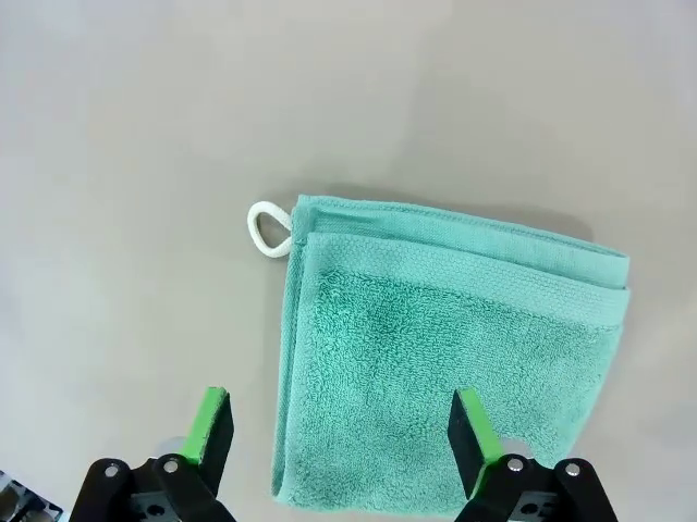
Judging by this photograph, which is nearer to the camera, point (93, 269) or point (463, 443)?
point (463, 443)

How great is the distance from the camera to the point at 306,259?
0.18 metres

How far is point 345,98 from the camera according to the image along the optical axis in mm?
175

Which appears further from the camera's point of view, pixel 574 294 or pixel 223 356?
pixel 223 356

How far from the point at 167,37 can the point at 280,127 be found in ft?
0.29

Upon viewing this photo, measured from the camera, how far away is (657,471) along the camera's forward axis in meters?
0.22

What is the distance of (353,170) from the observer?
185 mm

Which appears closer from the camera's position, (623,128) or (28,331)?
(623,128)

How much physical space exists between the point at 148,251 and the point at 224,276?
2.03 inches

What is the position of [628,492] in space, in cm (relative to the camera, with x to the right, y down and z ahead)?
(23.1, 18.5, 23.0)

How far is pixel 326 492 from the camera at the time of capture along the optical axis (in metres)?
0.20

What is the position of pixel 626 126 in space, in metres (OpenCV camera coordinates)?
(0.143, -0.075, 0.160)

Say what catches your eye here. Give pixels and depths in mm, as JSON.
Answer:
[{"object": "towel", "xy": [448, 369], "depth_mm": 182}]

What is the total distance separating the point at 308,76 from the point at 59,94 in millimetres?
172

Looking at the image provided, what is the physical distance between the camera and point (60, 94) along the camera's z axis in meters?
0.19

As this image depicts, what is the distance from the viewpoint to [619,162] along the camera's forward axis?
16.6 cm

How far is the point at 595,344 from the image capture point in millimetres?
170

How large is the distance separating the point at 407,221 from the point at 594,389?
0.449 ft
